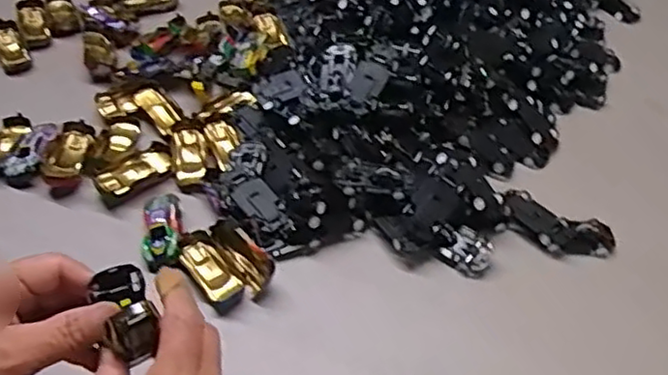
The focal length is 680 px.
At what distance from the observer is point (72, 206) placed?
0.551 meters

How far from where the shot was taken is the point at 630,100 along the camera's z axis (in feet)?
2.267

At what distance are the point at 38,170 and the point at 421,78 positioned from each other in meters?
0.335

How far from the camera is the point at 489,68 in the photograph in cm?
64.0

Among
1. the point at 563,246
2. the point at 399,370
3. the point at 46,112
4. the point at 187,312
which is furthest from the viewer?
the point at 46,112

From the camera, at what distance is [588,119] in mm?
667

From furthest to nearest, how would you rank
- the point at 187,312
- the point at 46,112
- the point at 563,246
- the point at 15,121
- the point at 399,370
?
1. the point at 46,112
2. the point at 15,121
3. the point at 563,246
4. the point at 399,370
5. the point at 187,312

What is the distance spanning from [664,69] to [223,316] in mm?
552

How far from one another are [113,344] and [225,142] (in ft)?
0.877

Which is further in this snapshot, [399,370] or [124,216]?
[124,216]

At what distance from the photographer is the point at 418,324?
495 mm

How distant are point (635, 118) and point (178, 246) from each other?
0.456m

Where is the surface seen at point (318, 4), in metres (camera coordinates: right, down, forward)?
(-0.015, -0.182, 0.677)

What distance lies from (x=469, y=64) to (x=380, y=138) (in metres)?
0.125

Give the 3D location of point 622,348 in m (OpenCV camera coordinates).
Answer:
(0.205, 0.114, 0.485)

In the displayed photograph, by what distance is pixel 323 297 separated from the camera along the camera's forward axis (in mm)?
507

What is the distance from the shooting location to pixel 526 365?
47.3cm

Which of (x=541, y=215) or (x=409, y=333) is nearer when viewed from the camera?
(x=409, y=333)

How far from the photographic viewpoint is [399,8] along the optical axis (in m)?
0.658

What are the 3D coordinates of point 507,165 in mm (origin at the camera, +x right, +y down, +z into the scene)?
(155, -19, 608)

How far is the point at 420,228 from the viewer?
51.8 centimetres

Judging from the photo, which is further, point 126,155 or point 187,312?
point 126,155

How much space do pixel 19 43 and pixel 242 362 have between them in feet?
1.426
